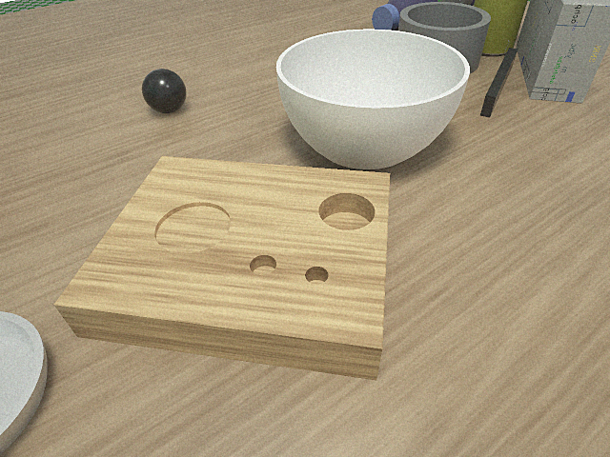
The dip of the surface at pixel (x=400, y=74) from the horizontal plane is 70°.
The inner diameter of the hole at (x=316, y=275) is 0.5 inches.
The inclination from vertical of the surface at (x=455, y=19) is 0°.
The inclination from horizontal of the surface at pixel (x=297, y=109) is 84°.
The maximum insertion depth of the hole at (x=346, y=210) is 0.6 inches.
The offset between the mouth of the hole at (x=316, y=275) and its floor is 0.4 inches.
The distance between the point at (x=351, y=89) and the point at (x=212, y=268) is 9.3 inches.
